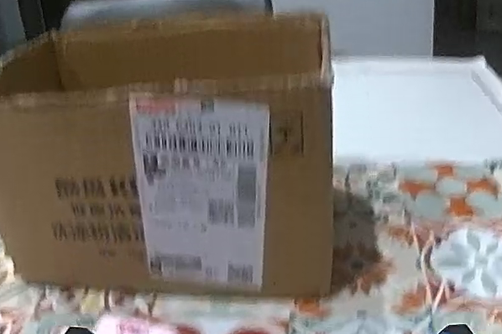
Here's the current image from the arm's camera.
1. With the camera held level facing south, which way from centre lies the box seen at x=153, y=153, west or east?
east
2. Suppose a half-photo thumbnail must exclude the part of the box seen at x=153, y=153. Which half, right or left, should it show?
right
